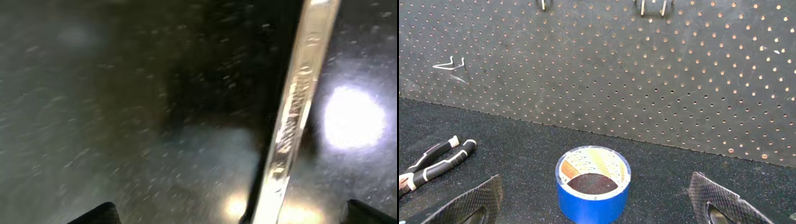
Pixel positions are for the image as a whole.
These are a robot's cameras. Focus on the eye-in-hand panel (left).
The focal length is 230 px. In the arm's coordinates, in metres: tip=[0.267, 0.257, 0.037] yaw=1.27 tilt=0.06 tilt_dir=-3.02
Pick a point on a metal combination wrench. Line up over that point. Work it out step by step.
Metal combination wrench: pixel (292, 130)
Spot straight below the gripper: (231, 170)
Error right in the picture: about 0.029 m
Error up in the picture: about 0.028 m
Picture right, in the arm's axes = (cos(yaw), sin(yaw)) = (cos(1.27), sin(1.27)) = (0.296, 0.955)
Picture up, in the arm's axes = (-sin(yaw), cos(yaw)) = (-0.955, 0.296)
Move = error right * picture right + error up * picture up = 0.029 * (0.296, 0.955) + 0.028 * (-0.955, 0.296) = (-0.018, 0.036) m
New position = tip + move = (0.267, 0.257) + (-0.018, 0.036) = (0.249, 0.293) m
Length of the move = sqrt((-0.018)^2 + 0.036^2) = 0.040 m
Lined up to begin with (within 0.02 m)? 0.040 >= 0.02, so no
